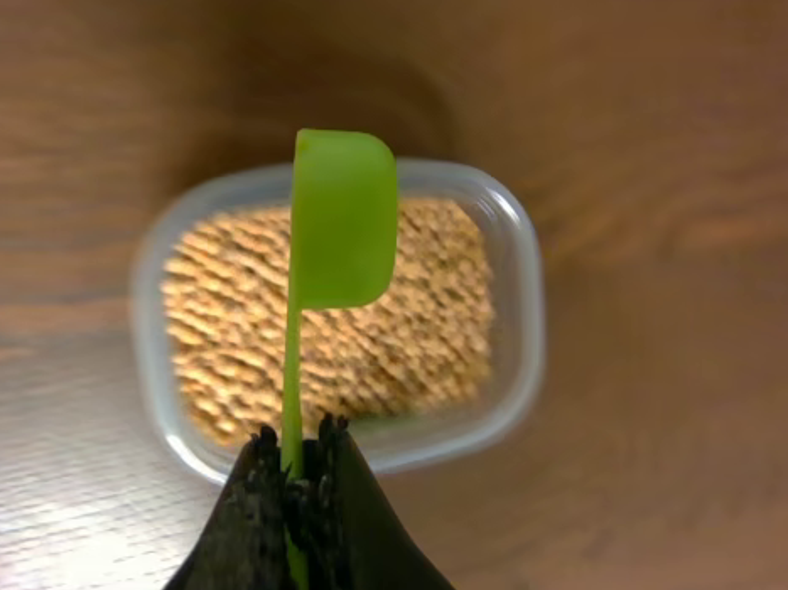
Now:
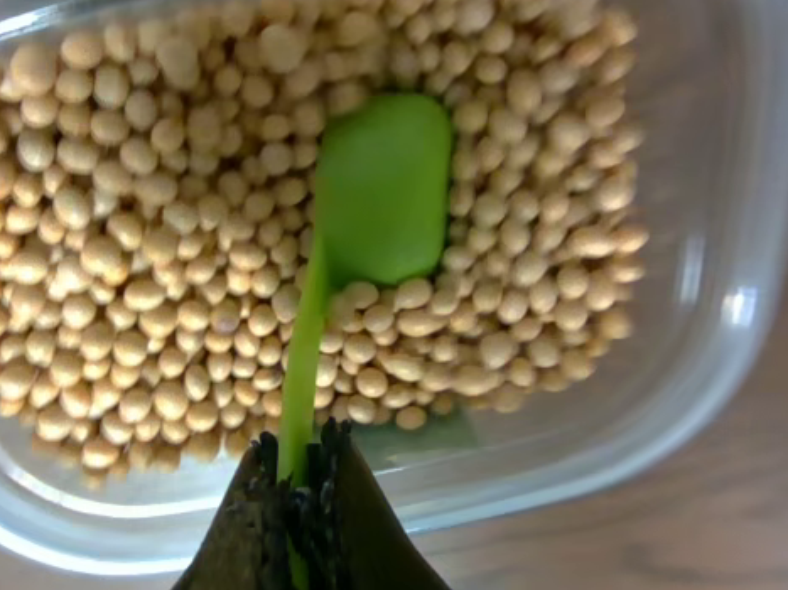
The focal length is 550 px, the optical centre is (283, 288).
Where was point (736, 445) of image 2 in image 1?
[568, 497]
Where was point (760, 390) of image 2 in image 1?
[572, 455]
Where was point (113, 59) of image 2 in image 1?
[276, 221]
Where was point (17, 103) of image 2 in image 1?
[234, 233]
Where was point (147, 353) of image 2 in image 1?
[263, 363]
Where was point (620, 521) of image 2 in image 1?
[509, 562]
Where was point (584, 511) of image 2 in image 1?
[485, 552]
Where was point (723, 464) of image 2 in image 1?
[563, 512]
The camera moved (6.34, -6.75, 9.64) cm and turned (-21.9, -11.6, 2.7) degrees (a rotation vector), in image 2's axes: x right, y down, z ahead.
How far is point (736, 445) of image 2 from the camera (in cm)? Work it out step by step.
Same point in image 1: (568, 497)
Lens distortion: small
Corrected for the turn = (568, 497) rotated by (21.9, 11.6, -2.7) degrees = (708, 272)
Disparity in y = 272 - 445 = -173 px
Pixels from centre = 272 - 288 = -16 px
Depth = (focal length × move down - pixels from centre × move ahead) / disparity = (550 × (-6.75) - (-16) × 9.64) / (-173) = (-3712.5 - (-154.24)) / (-173) = -3558.26 / (-173) = 20.6 cm
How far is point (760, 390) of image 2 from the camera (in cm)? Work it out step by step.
Same point in image 1: (572, 455)
Lens distortion: small
Corrected for the turn = (572, 455) rotated by (21.9, 11.6, -2.7) degrees = (722, 229)
Disparity in y = 229 - 390 = -161 px
Pixels from centre = 229 - 288 = -59 px
Depth = (focal length × move down - pixels from centre × move ahead) / disparity = (550 × (-6.75) - (-59) × 9.64) / (-161) = (-3712.5 - (-568.76)) / (-161) = -3143.74 / (-161) = 19.5 cm
